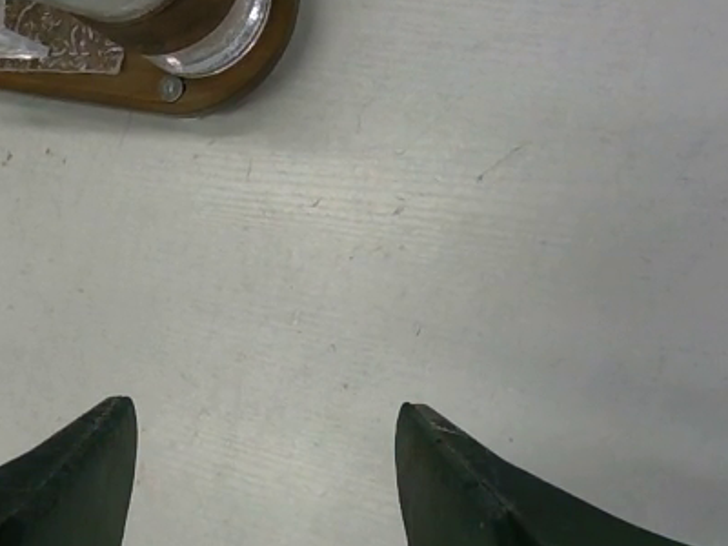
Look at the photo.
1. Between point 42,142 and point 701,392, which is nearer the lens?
Point 701,392
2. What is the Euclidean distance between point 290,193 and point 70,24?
12.5cm
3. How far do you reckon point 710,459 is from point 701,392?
2.6cm
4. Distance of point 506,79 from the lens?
30.9cm
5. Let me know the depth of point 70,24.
31.7cm
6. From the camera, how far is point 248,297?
32.5cm
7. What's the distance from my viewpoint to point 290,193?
32.4cm
